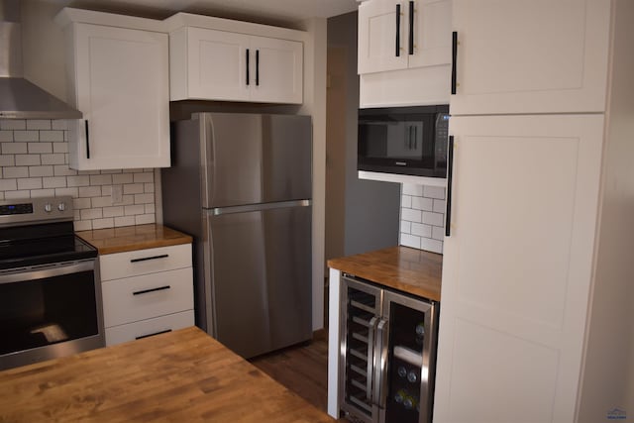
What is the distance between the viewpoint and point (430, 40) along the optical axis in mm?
2359

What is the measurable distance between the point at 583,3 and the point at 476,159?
62 centimetres

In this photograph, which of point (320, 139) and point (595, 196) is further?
point (320, 139)

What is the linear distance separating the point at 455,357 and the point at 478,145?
2.85 feet

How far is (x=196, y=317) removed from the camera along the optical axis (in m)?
3.57

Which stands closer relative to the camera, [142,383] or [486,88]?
[142,383]

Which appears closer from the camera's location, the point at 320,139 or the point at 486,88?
the point at 486,88

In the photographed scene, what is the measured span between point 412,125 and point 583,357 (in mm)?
1205

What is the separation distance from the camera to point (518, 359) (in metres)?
1.98

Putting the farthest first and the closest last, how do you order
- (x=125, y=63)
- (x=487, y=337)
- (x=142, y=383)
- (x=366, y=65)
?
(x=125, y=63) > (x=366, y=65) > (x=487, y=337) > (x=142, y=383)

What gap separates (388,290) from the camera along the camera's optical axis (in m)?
2.47

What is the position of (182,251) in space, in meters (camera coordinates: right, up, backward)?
(-0.85, -0.25, -3.39)

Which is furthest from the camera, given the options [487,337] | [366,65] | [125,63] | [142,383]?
[125,63]

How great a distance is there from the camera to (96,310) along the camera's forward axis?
310cm

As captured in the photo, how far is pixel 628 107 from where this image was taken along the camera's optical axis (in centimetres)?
179

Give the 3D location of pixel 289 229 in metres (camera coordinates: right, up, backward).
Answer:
(-0.19, -0.12, -3.67)

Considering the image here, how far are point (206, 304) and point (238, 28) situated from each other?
179 cm

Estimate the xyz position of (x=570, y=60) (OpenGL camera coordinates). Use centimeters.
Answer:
(82, 49, -174)

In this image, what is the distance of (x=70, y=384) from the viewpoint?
1425mm

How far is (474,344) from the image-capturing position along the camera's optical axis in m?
2.12

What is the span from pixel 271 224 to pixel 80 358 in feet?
6.74

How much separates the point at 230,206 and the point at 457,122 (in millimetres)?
1735

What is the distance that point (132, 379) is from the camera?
145cm
